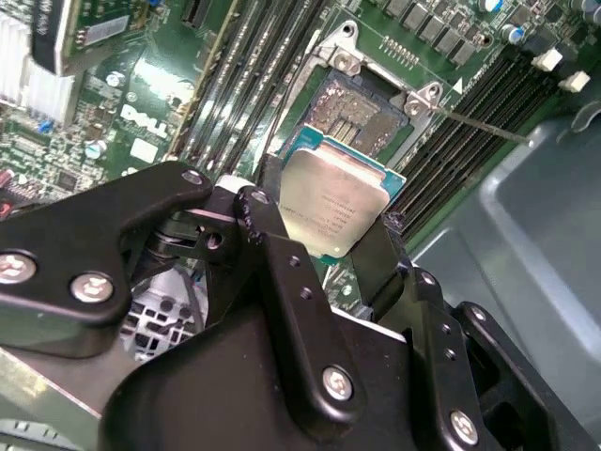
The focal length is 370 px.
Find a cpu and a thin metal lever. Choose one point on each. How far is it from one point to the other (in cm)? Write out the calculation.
Cpu: at (333, 209), depth ≈ 14.7 cm
Thin metal lever: at (481, 125), depth ≈ 15.9 cm
Gap in the image plane ≈ 7.4 cm
Depth gap = 15.9 − 14.7 = 1.2 cm
Distance = √(gap in the image plane² + depth gap²) = √(7.4² + 1.2²) = 7.5 cm
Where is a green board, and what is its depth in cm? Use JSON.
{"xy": [161, 64], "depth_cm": 19.2}
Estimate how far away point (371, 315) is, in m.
0.126
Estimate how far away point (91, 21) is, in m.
0.127
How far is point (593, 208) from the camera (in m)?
0.165
